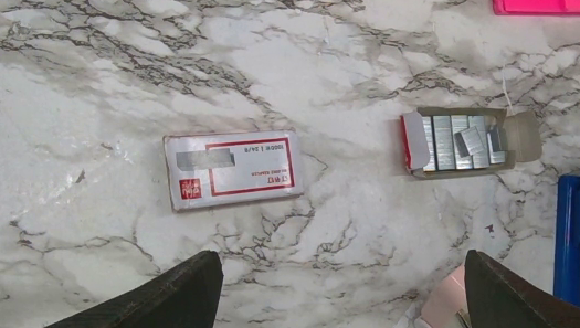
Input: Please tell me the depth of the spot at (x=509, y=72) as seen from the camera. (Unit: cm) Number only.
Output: 31.7
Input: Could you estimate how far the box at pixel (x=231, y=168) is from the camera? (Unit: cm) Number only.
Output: 25.6
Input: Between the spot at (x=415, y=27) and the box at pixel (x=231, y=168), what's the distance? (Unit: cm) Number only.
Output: 15.2
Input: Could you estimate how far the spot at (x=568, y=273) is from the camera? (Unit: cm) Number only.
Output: 29.6
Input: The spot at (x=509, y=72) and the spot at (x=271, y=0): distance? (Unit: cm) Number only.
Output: 16.6
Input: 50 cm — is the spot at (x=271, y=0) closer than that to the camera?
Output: yes
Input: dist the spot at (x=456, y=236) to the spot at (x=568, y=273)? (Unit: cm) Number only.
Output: 8.7
